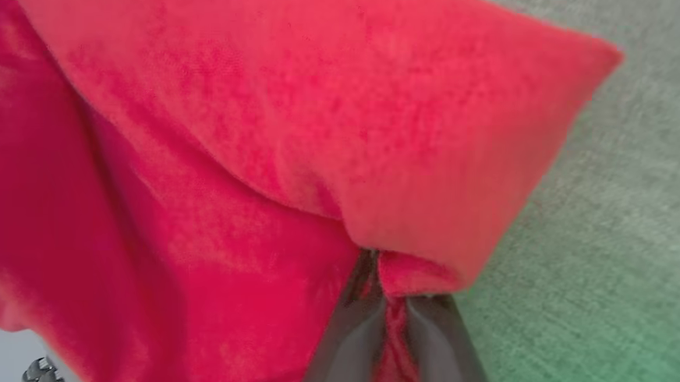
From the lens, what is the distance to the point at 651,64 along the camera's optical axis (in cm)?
7.9

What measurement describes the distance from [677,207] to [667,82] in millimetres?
29

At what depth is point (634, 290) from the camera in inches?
3.06

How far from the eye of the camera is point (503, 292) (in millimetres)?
91

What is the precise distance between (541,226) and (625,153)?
0.025 m

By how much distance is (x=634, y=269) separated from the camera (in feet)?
0.255

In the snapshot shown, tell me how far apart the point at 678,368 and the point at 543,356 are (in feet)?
0.090

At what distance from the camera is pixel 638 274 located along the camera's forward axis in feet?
0.254

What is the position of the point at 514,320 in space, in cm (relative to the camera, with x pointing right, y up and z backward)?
(4.2, -3.1, -8.9)

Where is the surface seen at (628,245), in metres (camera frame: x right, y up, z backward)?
(0.064, -0.013, -0.079)

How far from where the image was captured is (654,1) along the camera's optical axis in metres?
0.080

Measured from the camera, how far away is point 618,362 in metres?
0.078

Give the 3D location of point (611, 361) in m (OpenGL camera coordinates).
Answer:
(0.060, -0.038, -0.079)

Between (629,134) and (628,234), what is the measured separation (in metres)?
0.023

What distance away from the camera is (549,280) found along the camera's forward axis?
0.283 ft

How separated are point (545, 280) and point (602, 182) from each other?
0.087 feet

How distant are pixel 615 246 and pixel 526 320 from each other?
0.027 meters

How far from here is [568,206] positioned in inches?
3.35
